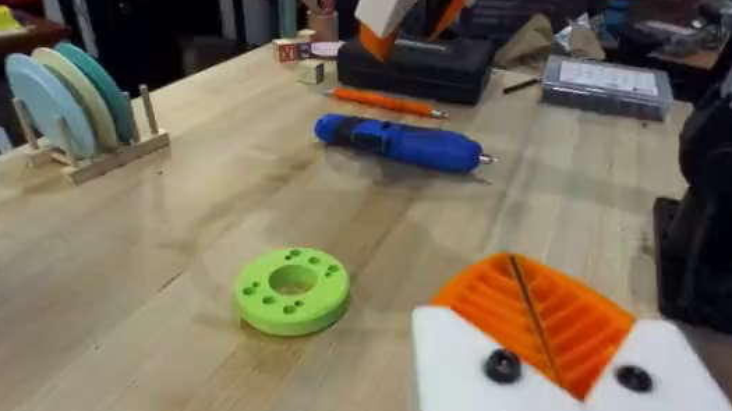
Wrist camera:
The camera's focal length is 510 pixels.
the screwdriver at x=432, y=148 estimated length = 8.7in.
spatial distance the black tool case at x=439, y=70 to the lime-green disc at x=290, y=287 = 19.1in.
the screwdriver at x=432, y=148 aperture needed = 1.7in.
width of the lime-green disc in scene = 3.4in.
